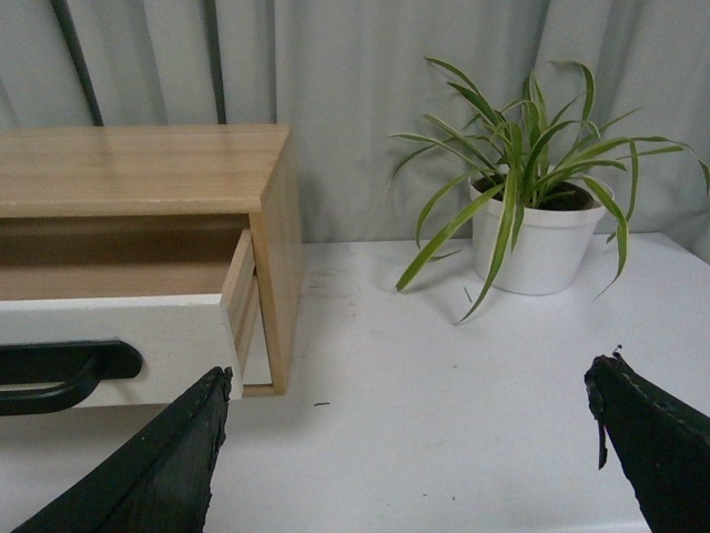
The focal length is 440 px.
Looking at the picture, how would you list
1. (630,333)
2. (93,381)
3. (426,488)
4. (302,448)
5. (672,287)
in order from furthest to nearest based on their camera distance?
1. (672,287)
2. (630,333)
3. (302,448)
4. (426,488)
5. (93,381)

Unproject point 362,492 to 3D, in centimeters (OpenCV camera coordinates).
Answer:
(0.5, 17.7, 35.3)

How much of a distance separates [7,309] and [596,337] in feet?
1.797

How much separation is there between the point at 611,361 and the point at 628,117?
24.86 inches

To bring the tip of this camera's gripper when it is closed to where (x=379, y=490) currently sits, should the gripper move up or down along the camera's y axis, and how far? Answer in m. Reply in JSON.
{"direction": "down", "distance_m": 0.154}

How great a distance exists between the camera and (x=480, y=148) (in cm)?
61.8

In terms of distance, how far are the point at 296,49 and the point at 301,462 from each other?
18.70 inches

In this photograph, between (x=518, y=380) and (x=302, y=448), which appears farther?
(x=518, y=380)

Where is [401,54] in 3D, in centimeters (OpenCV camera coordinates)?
(5.9, -27.8, 56.4)

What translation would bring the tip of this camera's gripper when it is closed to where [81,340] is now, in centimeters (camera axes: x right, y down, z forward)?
(-16.4, 1.6, 14.9)

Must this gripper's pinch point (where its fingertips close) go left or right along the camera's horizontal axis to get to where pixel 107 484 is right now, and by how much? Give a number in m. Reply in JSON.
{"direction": "left", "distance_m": 0.045}

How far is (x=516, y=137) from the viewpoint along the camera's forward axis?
54.1 cm

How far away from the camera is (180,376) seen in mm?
268

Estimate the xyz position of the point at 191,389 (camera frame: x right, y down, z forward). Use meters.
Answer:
(-0.033, 0.024, 0.089)

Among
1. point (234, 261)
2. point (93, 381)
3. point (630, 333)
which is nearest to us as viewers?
point (93, 381)

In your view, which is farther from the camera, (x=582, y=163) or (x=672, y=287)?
(x=672, y=287)

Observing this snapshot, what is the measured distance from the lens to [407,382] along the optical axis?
17.96 inches

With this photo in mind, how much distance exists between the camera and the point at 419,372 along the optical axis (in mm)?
469

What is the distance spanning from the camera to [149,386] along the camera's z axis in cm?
27.0

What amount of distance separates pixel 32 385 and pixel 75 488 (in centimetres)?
24.3

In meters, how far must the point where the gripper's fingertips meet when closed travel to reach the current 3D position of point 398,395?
0.358

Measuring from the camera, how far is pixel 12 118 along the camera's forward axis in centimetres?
58.3

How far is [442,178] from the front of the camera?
2.141 ft

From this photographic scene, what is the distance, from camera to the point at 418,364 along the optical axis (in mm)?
479

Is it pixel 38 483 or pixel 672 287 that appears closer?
pixel 38 483

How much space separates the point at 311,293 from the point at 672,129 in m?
0.545

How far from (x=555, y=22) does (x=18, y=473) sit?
733 mm
